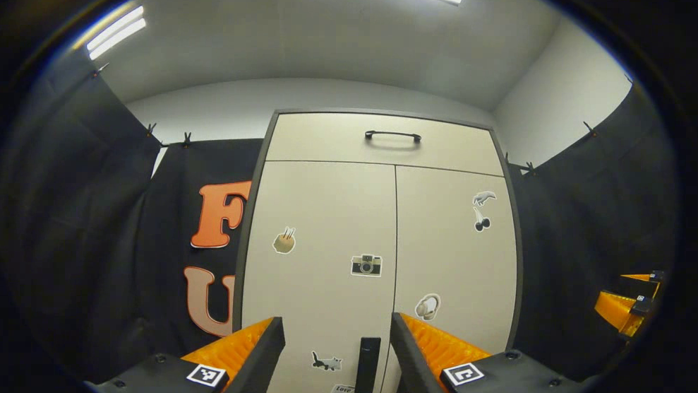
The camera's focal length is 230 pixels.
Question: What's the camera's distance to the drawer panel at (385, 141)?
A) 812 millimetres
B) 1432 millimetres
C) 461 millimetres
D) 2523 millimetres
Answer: C

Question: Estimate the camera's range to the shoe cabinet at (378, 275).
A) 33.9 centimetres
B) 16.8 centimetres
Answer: A

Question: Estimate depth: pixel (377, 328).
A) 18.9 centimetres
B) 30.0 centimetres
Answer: B

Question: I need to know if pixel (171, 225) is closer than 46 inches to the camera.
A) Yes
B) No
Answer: A

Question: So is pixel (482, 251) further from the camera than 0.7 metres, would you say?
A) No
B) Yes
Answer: A

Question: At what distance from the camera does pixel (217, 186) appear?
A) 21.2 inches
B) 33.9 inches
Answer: B

